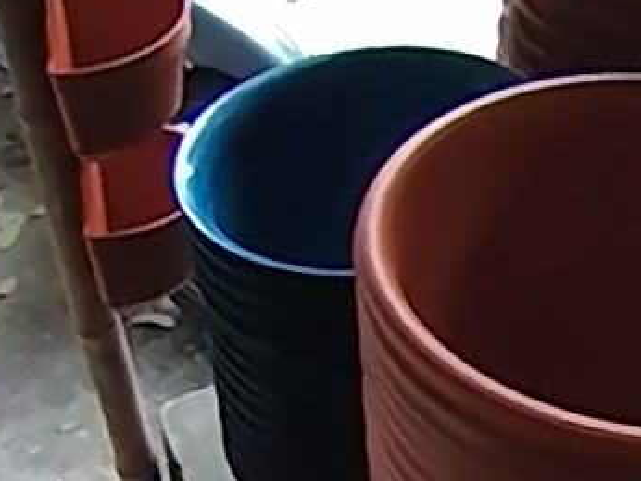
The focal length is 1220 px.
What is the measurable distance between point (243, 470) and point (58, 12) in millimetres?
415

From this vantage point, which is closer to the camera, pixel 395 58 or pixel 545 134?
pixel 545 134

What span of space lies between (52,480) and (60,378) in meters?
0.229

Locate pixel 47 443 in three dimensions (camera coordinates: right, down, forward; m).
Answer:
(-0.426, 0.314, 1.932)

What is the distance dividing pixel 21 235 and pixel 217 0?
82.0cm

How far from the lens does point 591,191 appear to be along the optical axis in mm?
698

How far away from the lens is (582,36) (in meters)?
1.032

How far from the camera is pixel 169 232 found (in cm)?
109.8

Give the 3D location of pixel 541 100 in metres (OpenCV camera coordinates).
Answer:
(0.129, -0.081, 0.705)

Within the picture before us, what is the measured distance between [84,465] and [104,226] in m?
0.884

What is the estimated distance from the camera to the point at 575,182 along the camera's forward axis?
0.698m

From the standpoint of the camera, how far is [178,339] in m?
2.129

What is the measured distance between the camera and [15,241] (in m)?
2.338

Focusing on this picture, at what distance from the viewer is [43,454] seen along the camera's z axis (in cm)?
192.5

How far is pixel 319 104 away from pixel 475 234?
29.8cm

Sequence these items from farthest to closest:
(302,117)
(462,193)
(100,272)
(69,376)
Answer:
(69,376), (100,272), (302,117), (462,193)

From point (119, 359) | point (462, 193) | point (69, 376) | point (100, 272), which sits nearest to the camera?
point (462, 193)

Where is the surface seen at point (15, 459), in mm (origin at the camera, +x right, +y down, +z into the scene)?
(-473, 339, 1926)

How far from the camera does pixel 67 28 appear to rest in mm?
1041

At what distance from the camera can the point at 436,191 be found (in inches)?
27.13

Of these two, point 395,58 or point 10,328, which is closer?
point 395,58

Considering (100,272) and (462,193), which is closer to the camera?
(462,193)

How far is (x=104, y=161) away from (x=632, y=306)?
0.530 meters
